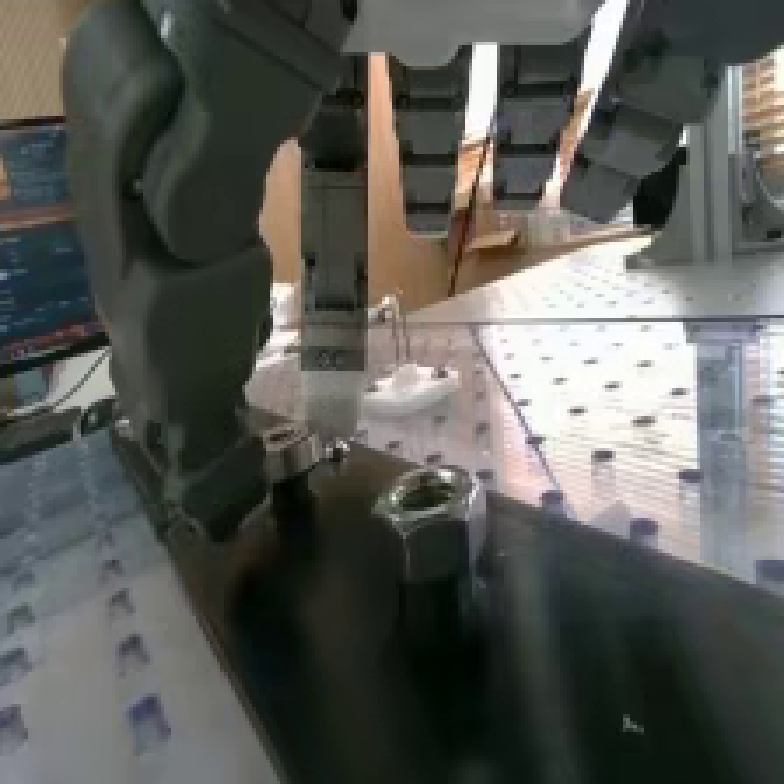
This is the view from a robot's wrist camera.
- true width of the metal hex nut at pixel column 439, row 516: 1.5cm
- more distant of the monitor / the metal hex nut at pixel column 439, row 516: The monitor
